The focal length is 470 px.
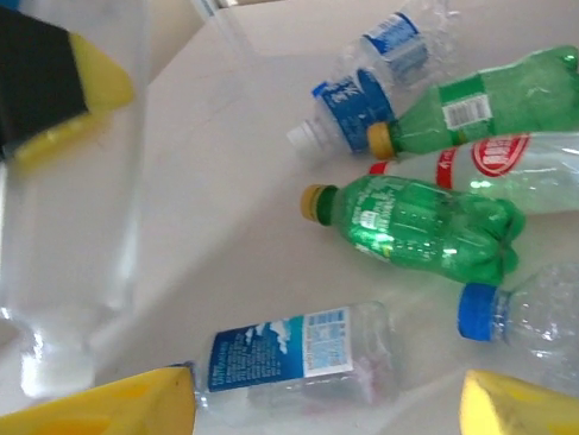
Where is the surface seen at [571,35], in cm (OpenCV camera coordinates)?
(25.4, -16.5, 40.4)

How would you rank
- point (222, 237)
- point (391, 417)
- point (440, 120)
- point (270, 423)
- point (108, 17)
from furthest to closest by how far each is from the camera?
point (222, 237)
point (440, 120)
point (270, 423)
point (391, 417)
point (108, 17)

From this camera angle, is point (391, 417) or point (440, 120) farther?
point (440, 120)

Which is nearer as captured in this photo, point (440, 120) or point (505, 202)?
point (505, 202)

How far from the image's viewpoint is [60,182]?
0.222 meters

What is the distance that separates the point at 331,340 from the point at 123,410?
198 mm

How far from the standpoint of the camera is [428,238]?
0.279 metres

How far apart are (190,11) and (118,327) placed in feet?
2.001

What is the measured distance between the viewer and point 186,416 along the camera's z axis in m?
0.092

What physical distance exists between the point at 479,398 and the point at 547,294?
0.174 m

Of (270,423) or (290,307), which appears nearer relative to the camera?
(270,423)

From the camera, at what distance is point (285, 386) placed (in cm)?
26.1

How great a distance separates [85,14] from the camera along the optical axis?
241 mm

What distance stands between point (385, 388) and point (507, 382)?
19.8 cm

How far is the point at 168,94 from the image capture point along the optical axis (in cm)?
68.3

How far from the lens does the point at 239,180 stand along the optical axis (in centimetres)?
48.2

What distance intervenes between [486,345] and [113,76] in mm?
253

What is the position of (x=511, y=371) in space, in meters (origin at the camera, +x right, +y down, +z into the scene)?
(0.128, 0.089, 0.258)

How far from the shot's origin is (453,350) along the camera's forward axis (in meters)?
0.280

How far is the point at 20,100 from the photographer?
19.7 centimetres

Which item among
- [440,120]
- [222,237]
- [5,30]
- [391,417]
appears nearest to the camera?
[5,30]

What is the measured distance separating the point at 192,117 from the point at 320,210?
31.9cm

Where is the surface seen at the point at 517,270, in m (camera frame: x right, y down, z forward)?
(0.148, 0.034, 0.292)
